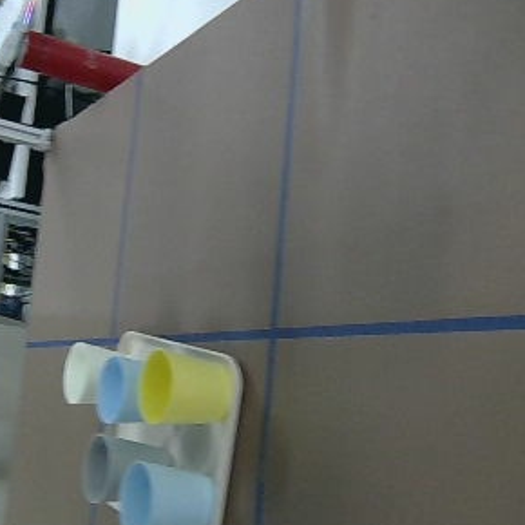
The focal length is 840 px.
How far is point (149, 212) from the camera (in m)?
1.12
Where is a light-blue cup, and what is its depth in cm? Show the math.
Pixel: (167, 500)
Endpoints: (120, 500), (214, 500)
Size in the image = 214 - 120 = 94 px
Real size ≈ 9.6 cm
Depth = focal length × real size / size in the image = 840 × 9.6 / 94 = 85.8 cm
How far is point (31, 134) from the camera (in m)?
1.53
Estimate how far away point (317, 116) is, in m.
0.80
